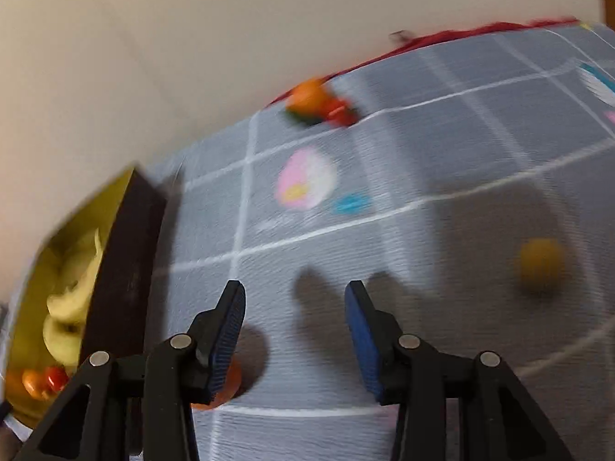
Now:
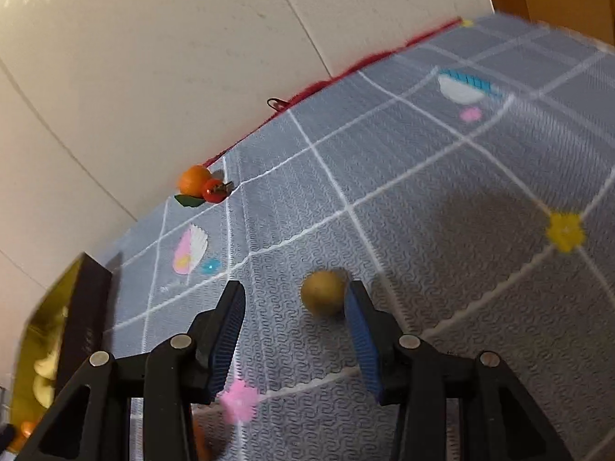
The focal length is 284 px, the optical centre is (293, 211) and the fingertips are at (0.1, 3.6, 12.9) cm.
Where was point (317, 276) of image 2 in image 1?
[535, 243]
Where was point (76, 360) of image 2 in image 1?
[114, 311]
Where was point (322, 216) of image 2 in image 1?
[503, 174]
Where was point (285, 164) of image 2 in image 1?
[432, 104]
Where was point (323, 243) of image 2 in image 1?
[513, 206]
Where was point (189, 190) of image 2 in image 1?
[305, 105]
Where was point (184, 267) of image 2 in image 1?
[298, 201]
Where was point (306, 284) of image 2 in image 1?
[524, 250]
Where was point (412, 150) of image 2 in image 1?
[576, 131]
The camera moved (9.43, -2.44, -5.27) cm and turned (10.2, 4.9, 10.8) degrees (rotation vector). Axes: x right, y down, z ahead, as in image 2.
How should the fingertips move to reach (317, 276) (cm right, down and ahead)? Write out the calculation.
Same point in image 1: (535, 243)
Lens distortion: too large to triangulate
Depth by eye ≈ 15.2 cm
Right of the camera = (x - centre x) * depth / focal length = (317 - 293) * 15.2 / 284 = 1.3 cm
Down from the camera = (y - centre y) * depth / focal length = (276 - 211) * 15.2 / 284 = 3.5 cm
From the fingertips = (right, down, depth) - fingertips = (1.3, 3.5, 15.2) - (0.1, 3.6, 12.9) = (1.2, -0.1, 2.3) cm
Between the fingers? no
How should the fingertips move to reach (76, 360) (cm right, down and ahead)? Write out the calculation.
Same point in image 1: (114, 311)
Lens distortion: too large to triangulate
Depth by eye ≈ 19.4 cm
Right of the camera ≈ -22.1 cm
Down from the camera ≈ 15.2 cm
From the fingertips = (right, down, depth) - fingertips = (-22.1, 15.2, 19.4) - (0.1, 3.6, 12.9) = (-22.2, 11.6, 6.5) cm
Between the fingers? no
